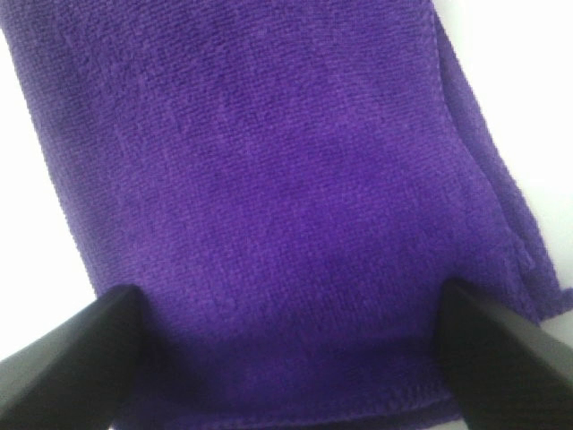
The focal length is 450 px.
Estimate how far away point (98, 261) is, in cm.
11.3
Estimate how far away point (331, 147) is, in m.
0.108
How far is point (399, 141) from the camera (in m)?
0.110
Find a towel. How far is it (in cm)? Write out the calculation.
Position in the image: (269, 197)
Opposite edges: (80, 250), (480, 111)
Apparent size = √((480 - 80)² + (250 - 111)²) = 423 px
Physical size ≈ 11.1 cm
Depth = focal length · physical size / apparent size = 450 · 11.1 / 423 = 11.8 cm
